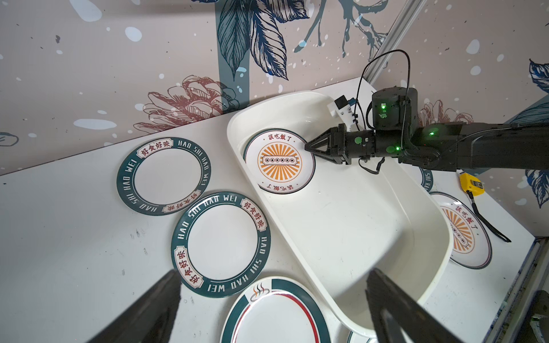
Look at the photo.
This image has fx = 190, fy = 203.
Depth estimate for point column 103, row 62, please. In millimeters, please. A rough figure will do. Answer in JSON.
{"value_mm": 341}
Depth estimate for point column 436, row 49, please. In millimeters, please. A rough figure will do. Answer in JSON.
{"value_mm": 622}
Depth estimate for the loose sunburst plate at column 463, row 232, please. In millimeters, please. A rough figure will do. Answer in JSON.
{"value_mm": 495}
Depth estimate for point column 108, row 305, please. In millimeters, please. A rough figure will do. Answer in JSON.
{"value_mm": 298}
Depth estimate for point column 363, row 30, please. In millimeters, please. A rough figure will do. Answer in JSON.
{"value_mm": 635}
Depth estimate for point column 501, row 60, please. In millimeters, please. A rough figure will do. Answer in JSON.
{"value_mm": 514}
